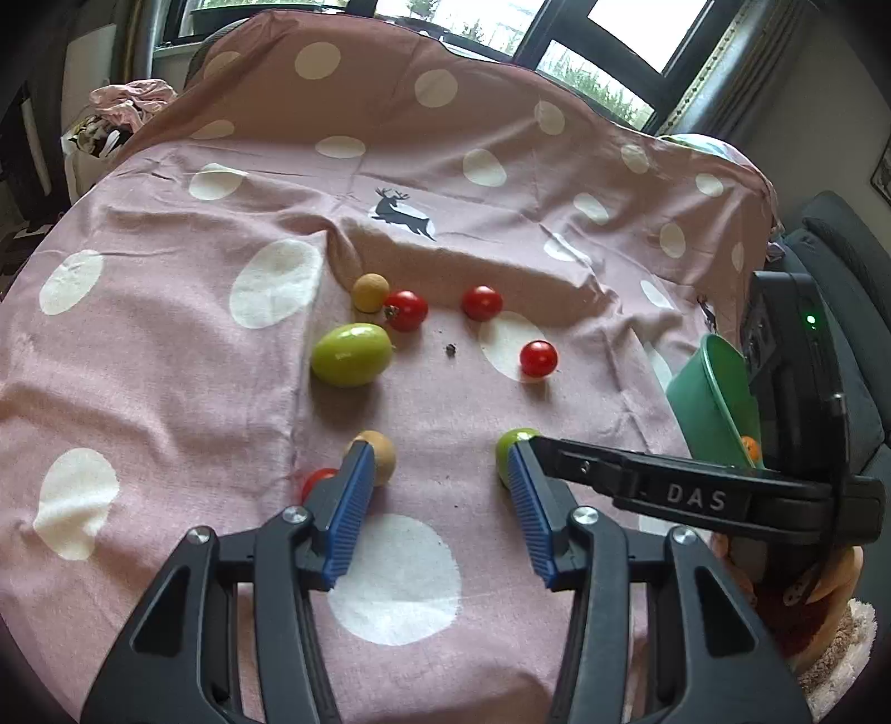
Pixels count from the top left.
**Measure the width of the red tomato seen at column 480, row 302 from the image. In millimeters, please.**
28 mm

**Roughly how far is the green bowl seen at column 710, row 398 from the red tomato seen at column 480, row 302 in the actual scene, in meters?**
0.197 m

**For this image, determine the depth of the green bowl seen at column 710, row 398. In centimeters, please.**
20.4 cm

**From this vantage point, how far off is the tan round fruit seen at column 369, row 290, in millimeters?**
219 mm

